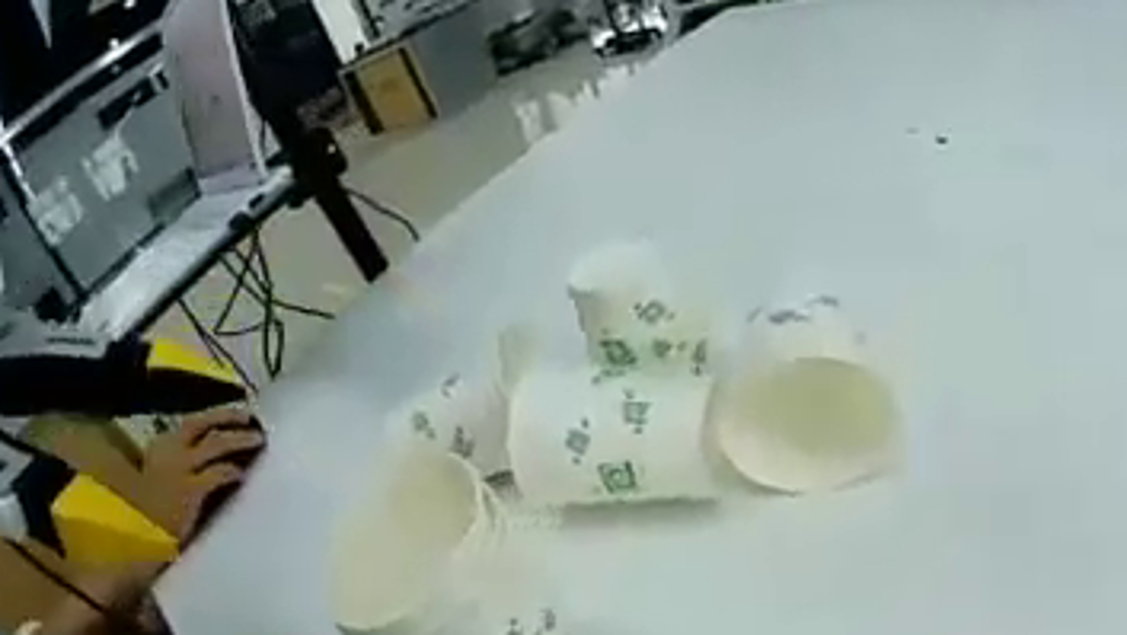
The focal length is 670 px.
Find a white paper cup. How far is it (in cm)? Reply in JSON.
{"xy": [636, 327], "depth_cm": 32.2}
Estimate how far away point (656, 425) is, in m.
0.276
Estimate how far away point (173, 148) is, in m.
4.605
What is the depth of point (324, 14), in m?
4.964
